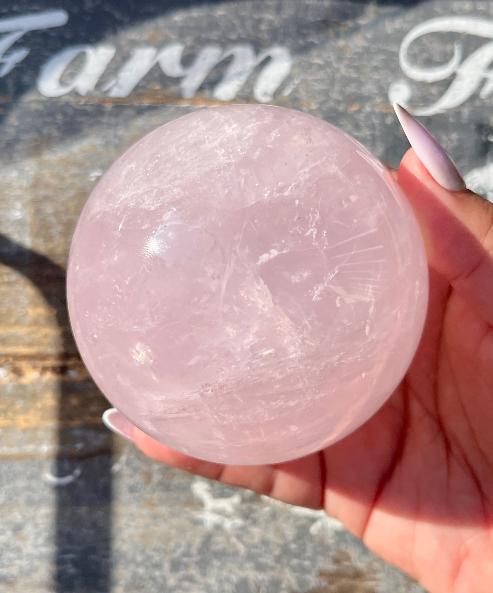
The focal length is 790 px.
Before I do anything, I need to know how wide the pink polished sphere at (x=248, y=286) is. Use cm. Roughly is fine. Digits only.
9
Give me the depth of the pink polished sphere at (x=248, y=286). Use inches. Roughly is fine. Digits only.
8
